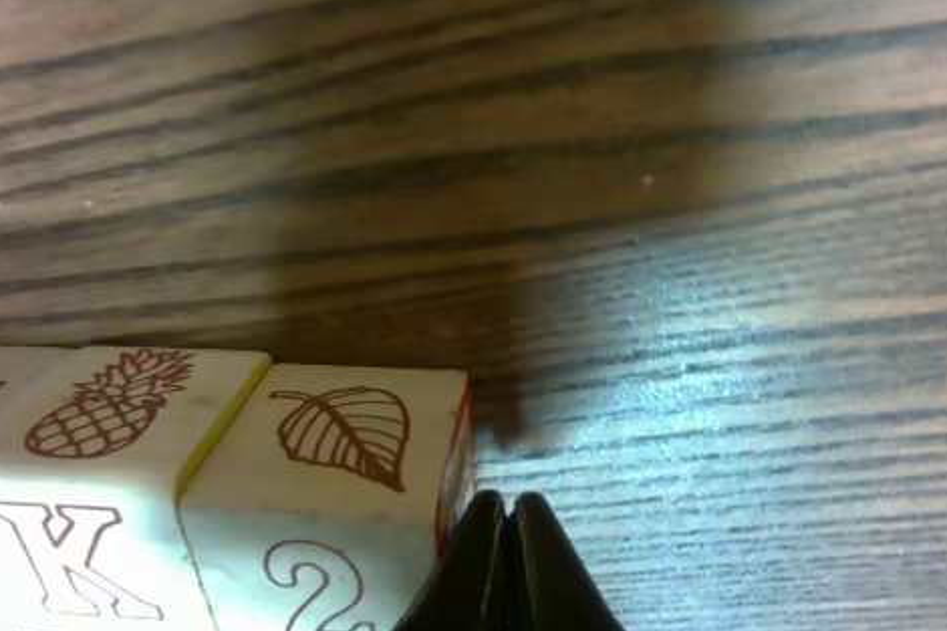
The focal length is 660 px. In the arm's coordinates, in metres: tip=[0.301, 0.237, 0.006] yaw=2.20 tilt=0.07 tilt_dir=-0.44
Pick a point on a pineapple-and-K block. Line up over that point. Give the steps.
Pineapple-and-K block: pixel (91, 472)
Where the gripper would land: (507, 466)
Error right in the picture ≈ -0.049 m
Error up in the picture ≈ 0.017 m
Picture right, in the arm's axes = (cos(yaw), sin(yaw)) = (cos(2.20), sin(2.20)) = (-0.589, 0.808)
Picture up, in the arm's axes = (-sin(yaw), cos(yaw)) = (-0.808, -0.589)
Move = error right · picture right + error up · picture up = -0.049 · (-0.589, 0.808) + 0.017 · (-0.808, -0.589) = (0.015, -0.050) m
Goal = tip + move = (0.301, 0.237) + (0.015, -0.050) = (0.316, 0.187) m
Length of the move = √(0.015² + (-0.050)²) = 0.052 m
Lined up already (within 0.02 m)? 0.052 ≥ 0.02, so no
